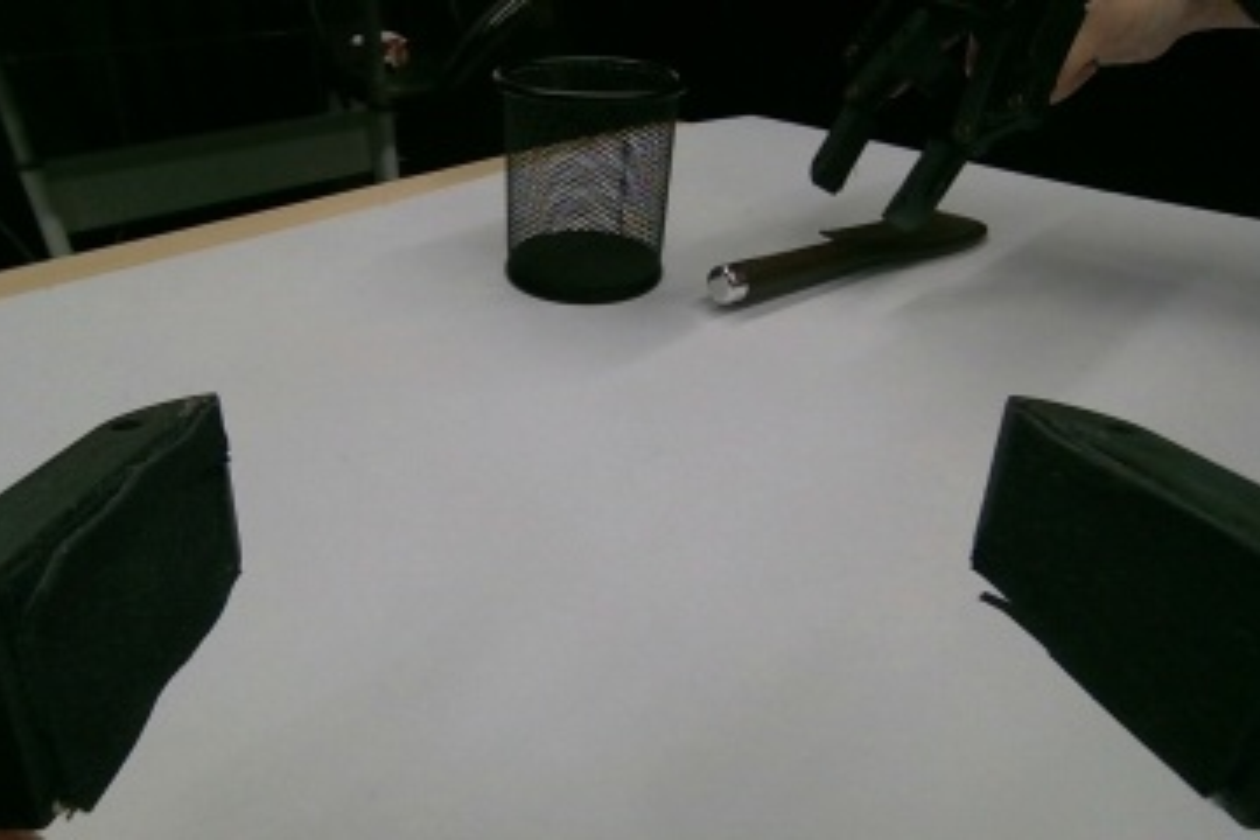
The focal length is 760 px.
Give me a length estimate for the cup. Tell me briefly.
Roughly 126 mm.
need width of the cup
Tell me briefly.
About 77 mm.
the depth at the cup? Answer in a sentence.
It's about 321 mm away.
